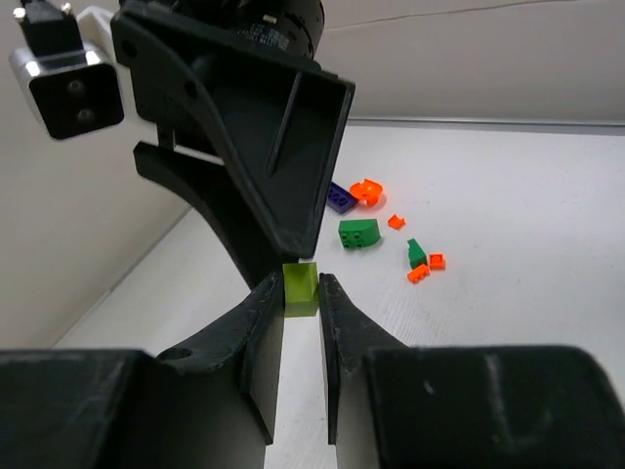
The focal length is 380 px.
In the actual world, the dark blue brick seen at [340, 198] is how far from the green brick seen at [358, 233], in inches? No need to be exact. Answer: 4 inches
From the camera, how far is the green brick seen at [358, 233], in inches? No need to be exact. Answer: 19 inches
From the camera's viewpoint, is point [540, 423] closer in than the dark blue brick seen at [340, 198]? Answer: yes
